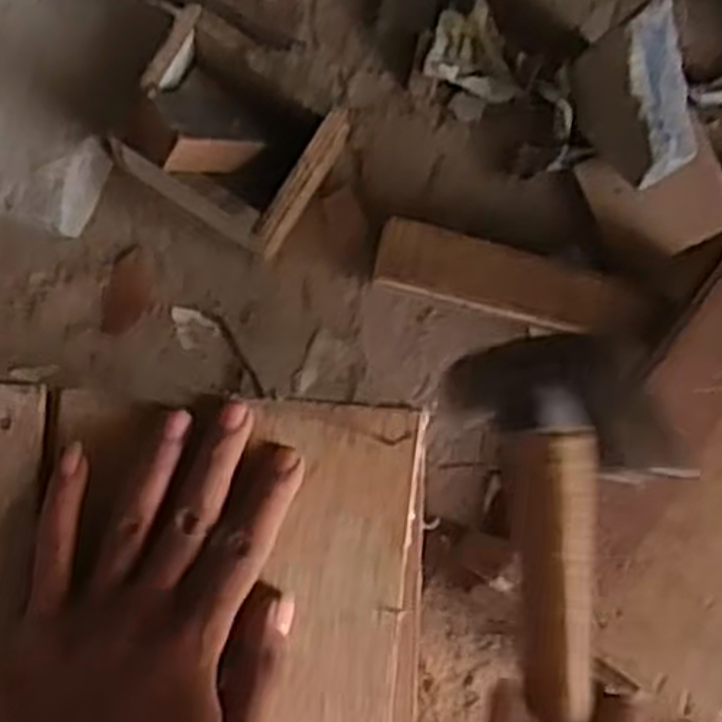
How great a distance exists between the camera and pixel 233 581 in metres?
0.407

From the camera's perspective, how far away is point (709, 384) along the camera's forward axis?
2.534 feet

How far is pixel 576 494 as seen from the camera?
324mm

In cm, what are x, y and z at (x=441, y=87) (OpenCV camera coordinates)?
(6.7, -23.8, 100.9)

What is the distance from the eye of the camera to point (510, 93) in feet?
3.271

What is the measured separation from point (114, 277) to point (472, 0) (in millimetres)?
387

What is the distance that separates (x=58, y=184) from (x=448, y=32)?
1.188ft

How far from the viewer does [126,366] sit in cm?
94.6

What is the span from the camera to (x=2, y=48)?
88.2 cm

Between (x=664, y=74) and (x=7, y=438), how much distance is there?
0.716m

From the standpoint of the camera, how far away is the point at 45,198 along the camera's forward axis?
0.888 meters

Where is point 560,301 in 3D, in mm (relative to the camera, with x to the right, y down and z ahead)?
(170, -48, 969)

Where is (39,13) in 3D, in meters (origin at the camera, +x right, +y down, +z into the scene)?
(-0.261, -0.277, 0.893)

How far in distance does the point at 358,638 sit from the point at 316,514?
54 millimetres

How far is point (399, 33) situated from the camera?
3.296ft

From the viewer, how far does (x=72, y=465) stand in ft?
1.367
